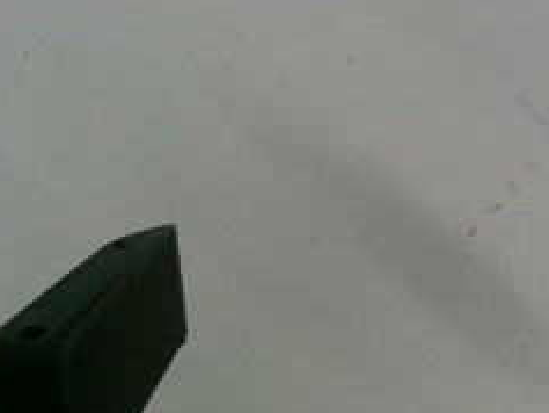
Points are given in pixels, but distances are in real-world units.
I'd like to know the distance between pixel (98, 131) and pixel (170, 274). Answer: 4.5 in.
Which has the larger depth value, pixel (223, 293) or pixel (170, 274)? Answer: Pixel (223, 293).
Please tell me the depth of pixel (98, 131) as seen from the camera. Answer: 7.7 in.
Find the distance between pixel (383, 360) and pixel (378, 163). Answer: 2.9 in.
